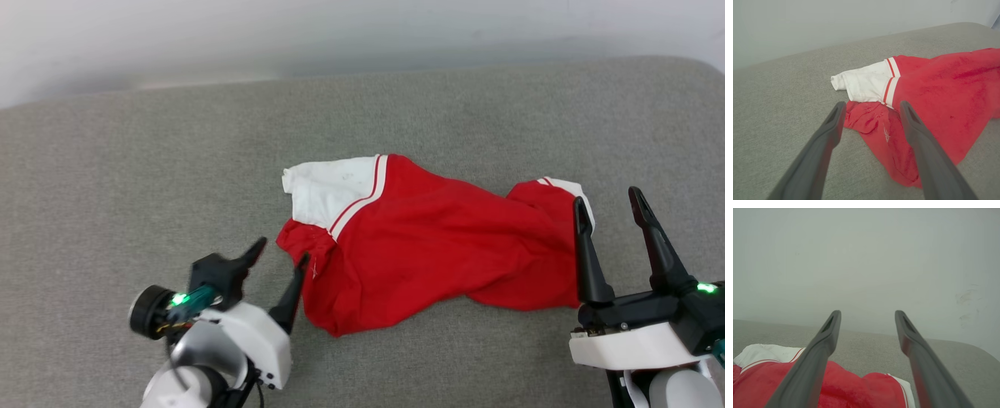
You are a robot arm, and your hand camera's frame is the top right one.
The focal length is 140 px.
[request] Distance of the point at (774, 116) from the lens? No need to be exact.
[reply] 222 millimeters
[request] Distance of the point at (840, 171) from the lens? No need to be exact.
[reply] 171 millimeters
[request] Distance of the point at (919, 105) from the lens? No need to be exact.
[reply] 185 millimeters
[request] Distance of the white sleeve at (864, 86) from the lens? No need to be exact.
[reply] 206 millimeters
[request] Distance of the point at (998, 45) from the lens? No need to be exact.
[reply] 362 millimeters
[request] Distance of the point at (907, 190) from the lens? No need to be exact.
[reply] 158 millimeters
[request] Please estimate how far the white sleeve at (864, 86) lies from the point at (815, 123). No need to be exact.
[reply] 93 millimeters
